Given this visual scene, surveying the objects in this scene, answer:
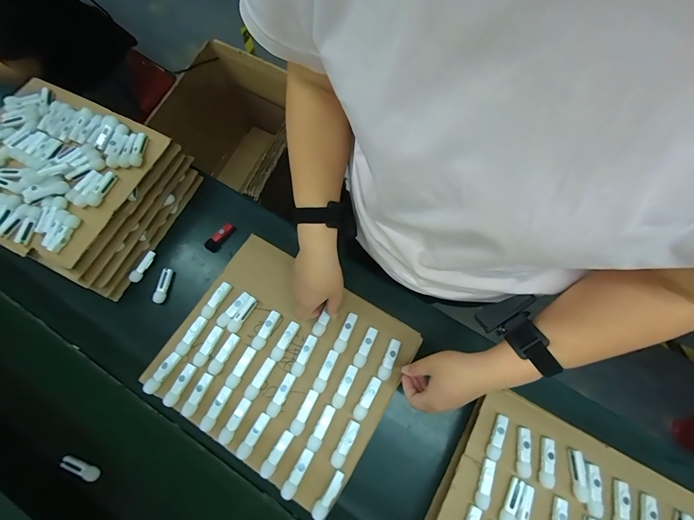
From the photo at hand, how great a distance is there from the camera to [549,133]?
17.4 centimetres

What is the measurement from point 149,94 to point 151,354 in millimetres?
947

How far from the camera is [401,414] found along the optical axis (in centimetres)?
54.9

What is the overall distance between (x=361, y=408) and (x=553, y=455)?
0.291 meters

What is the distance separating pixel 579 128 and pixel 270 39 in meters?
0.274

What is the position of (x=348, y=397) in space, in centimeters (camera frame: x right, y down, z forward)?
(0.2, 20.8, 48.4)

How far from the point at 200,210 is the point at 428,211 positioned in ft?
1.838

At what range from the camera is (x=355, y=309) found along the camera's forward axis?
530 mm

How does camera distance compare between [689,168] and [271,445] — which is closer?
[689,168]

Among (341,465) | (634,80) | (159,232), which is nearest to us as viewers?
(634,80)

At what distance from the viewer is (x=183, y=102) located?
87.2 cm

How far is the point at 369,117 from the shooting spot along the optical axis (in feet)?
0.782

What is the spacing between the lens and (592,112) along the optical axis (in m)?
0.156

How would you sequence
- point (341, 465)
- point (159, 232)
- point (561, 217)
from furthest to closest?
point (159, 232)
point (341, 465)
point (561, 217)

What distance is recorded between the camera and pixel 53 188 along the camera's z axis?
536mm

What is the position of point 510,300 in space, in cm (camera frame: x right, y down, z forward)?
(20.8, 5.2, 40.6)

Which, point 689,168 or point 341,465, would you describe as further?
point 341,465

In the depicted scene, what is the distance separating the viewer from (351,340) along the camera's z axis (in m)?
0.513

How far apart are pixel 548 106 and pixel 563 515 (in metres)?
0.557

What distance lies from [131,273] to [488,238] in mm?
626

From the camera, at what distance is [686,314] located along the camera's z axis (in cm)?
28.8

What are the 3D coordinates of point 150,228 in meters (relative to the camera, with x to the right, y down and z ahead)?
(-0.379, -0.061, 0.618)

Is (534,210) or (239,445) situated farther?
(239,445)
